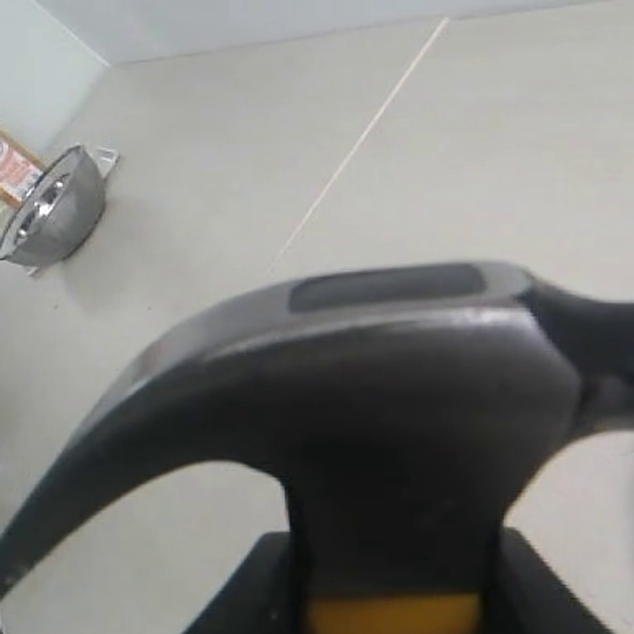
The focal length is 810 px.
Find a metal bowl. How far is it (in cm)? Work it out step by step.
Pixel: (63, 206)
Edges: (21, 264), (94, 165)
Apparent size = sqrt((94 - 21)^2 + (264 - 165)^2) = 123 px
Actual size ≈ 20.0 cm
Distance = focal length * actual size / apparent size = 810 * 20.0 / 123 = 131.7 cm
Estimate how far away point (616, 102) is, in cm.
54.1
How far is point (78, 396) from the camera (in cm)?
95.6
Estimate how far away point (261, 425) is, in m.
0.08
